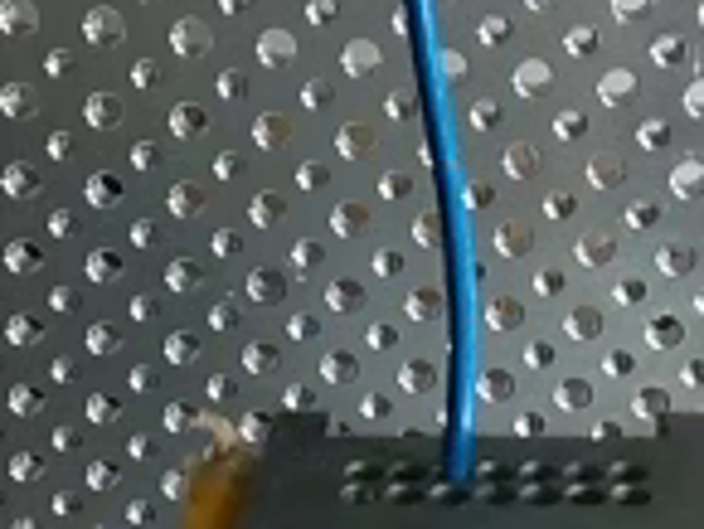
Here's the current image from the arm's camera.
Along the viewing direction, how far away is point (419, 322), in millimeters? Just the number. 364
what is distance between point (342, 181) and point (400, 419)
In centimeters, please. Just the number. 7
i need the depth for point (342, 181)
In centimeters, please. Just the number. 35
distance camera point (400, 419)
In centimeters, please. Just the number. 38
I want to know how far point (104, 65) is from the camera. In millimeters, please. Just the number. 350
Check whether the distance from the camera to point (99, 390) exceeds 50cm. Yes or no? no
